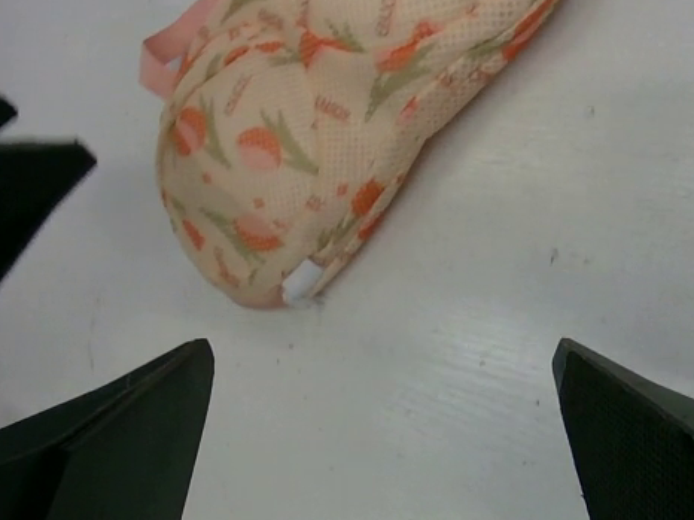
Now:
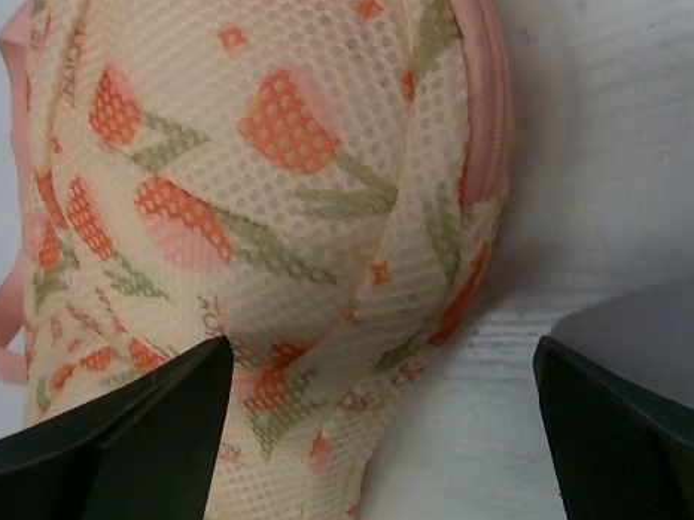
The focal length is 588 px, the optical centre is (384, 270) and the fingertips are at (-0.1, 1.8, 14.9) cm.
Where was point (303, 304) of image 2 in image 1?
out of view
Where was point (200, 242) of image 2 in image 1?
out of view
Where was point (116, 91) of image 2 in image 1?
out of view
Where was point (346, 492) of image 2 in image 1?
[405, 156]
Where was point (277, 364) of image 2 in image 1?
[412, 40]
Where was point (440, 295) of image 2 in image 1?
[523, 8]
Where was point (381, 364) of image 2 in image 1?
[473, 51]
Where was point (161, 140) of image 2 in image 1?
out of view
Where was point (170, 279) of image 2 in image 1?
out of view
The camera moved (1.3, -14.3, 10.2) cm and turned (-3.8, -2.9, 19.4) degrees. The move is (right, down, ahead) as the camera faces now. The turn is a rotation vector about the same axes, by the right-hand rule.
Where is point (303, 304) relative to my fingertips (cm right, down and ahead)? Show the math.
Match in image 1: out of view, so can't triangulate
Depth by eye ≈ 13.2 cm
Right of the camera = (x - centre x) * depth / focal length = (303 - 384) * 13.2 / 588 = -1.8 cm
Down from the camera = (y - centre y) * depth / focal length = (304 - 270) * 13.2 / 588 = 0.8 cm
From the fingertips = (right, down, depth) - fingertips = (-1.8, 0.8, 13.2) - (-0.1, 1.8, 14.9) = (-1.7, -1.0, -1.7) cm
If I closed now, would that point be between the fingertips? no
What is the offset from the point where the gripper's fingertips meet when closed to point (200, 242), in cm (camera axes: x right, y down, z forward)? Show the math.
Match in image 1: out of view, so can't triangulate
Depth by eye ≈ 13.4 cm
Right of the camera = (x - centre x) * depth / focal length = (200 - 384) * 13.4 / 588 = -4.2 cm
Down from the camera = (y - centre y) * depth / focal length = (242 - 270) * 13.4 / 588 = -0.6 cm
From the fingertips = (right, down, depth) - fingertips = (-4.2, -0.6, 13.4) - (-0.1, 1.8, 14.9) = (-4.1, -2.4, -1.5) cm
If I closed now, would that point be between the fingertips? no
